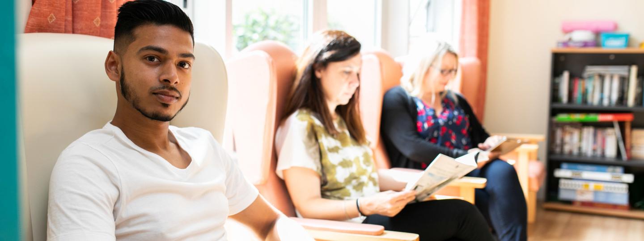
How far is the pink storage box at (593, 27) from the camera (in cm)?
398.2
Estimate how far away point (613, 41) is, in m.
3.869
